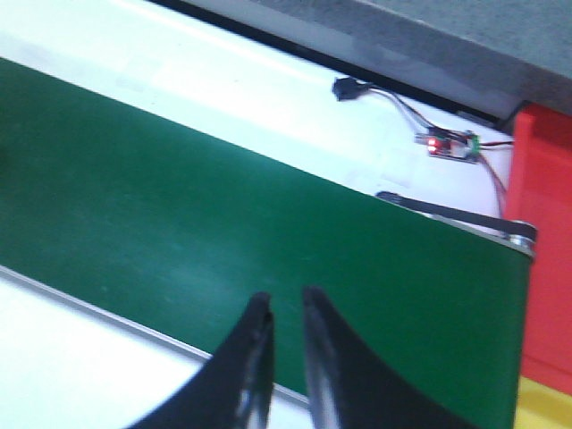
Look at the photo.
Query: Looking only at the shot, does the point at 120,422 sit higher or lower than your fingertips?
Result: Lower.
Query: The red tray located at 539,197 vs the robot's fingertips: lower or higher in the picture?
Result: Higher.
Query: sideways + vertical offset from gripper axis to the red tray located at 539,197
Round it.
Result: Right by 0.24 m; down by 0.07 m.
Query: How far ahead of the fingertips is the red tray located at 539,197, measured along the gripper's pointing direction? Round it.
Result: 0.30 m.
